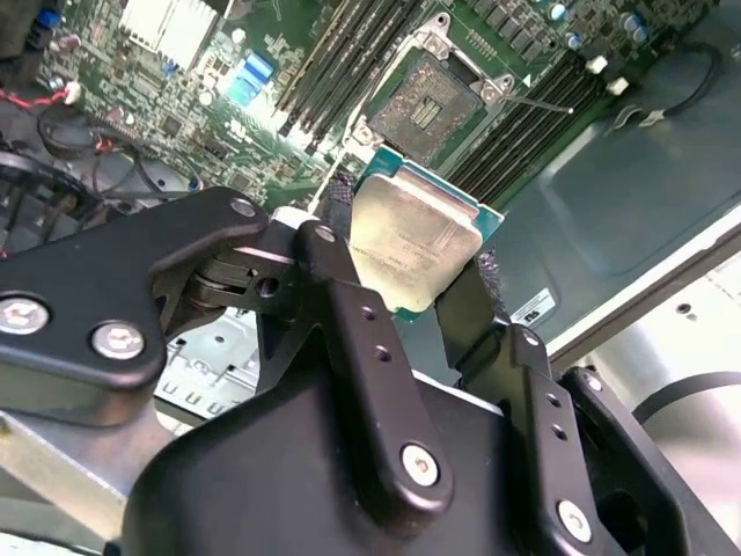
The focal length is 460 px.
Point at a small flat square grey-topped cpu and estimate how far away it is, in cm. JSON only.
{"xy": [415, 238], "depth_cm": 14.3}
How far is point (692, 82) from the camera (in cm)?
24.6
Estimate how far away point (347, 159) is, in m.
0.323
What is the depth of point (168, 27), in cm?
27.2
